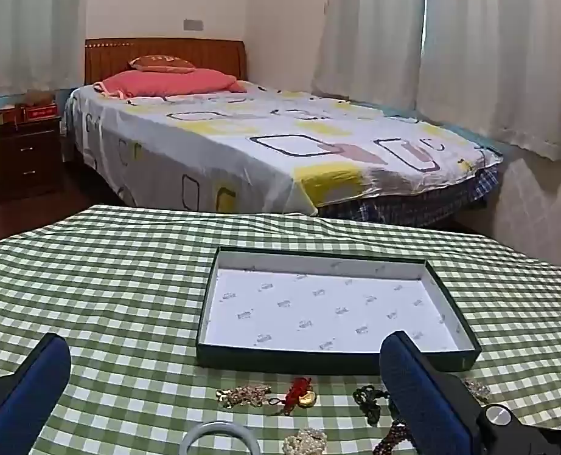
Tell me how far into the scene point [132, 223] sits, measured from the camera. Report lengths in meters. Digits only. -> 0.66
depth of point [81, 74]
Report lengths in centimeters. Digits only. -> 207
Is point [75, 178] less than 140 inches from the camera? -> Yes
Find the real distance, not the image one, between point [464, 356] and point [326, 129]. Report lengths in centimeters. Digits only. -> 109
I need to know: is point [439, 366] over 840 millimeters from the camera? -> No
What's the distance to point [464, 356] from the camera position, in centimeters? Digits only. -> 39
